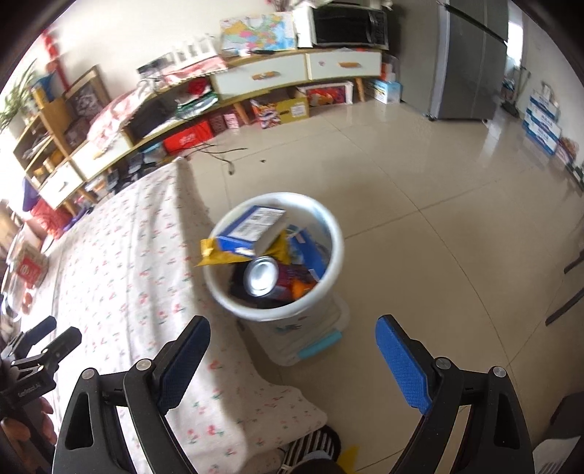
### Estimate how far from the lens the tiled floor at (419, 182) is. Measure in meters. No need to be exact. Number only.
0.74

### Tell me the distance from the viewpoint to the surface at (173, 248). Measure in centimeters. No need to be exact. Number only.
30

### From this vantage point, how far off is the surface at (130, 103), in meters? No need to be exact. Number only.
0.70

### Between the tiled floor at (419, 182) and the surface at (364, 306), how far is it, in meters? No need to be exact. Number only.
0.56

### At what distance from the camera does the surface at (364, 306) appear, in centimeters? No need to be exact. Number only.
54

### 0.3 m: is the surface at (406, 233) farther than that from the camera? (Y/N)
Y

